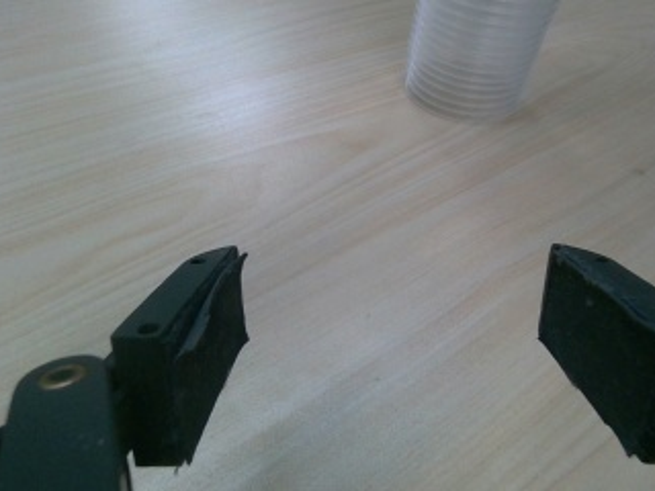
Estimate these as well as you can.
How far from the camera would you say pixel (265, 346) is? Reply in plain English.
15.6cm from the camera.

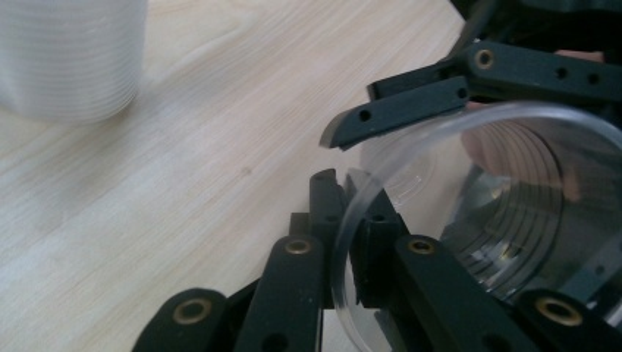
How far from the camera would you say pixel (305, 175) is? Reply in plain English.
21.8cm from the camera.

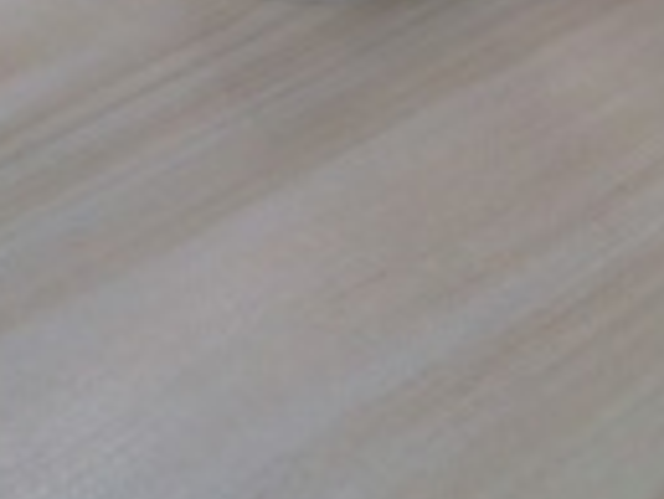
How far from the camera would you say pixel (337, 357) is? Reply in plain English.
18.8cm from the camera.

